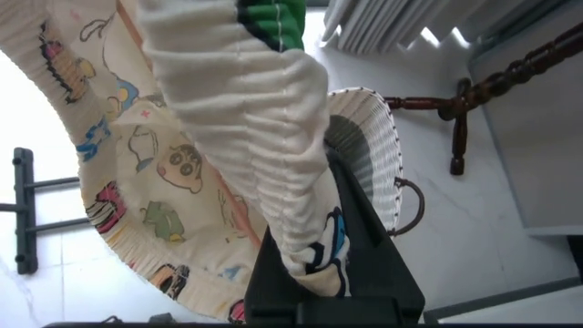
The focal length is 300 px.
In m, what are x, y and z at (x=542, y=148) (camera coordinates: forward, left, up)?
(1.138, -0.982, 0.060)

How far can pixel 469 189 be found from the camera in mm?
1277

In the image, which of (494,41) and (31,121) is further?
(494,41)

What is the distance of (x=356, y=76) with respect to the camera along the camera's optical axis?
1.259 m

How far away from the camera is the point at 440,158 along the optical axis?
4.194ft

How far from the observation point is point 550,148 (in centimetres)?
110.7

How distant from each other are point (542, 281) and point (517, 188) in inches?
15.85

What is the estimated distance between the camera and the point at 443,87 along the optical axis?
1323 mm

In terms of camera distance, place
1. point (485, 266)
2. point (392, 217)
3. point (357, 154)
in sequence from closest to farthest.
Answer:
point (392, 217)
point (357, 154)
point (485, 266)

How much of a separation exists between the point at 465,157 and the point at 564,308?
65.2 cm

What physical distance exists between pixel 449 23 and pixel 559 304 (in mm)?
1167

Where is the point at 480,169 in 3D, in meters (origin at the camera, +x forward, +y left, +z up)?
(1.307, -0.846, -0.020)

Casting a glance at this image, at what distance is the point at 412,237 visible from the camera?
119.7 centimetres

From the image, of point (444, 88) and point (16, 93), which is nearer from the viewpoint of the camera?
point (16, 93)

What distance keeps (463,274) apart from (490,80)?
0.762 meters

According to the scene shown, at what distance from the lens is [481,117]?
1362 mm

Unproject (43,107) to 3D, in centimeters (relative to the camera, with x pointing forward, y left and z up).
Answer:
(99.5, 84.4, 19.3)

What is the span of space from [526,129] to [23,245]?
1863 mm

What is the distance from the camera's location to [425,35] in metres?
1.352

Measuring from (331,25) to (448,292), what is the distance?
45.66 inches

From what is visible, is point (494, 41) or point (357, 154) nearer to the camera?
point (357, 154)

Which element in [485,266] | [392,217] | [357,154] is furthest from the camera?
[485,266]

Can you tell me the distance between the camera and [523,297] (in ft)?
3.712
